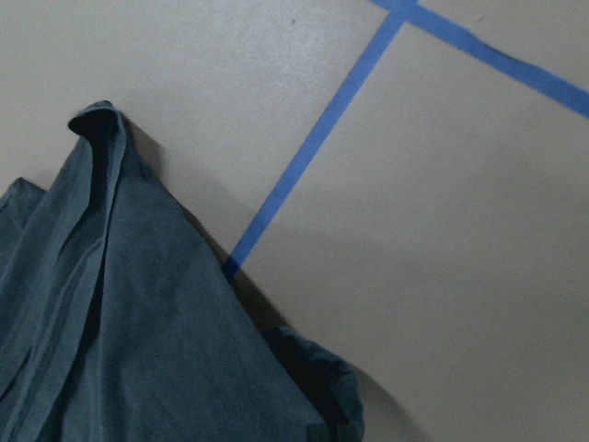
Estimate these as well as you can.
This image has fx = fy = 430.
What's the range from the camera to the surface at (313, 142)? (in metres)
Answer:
Close to 0.240 m.
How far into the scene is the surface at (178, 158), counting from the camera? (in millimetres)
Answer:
The depth is 273 mm.
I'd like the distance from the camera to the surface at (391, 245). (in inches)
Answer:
The depth is 8.7 in.
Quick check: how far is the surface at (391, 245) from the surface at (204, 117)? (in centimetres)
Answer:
That's roughly 14.0 cm.
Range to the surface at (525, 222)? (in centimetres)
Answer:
Looks like 20.1 cm.
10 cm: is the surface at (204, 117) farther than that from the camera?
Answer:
yes
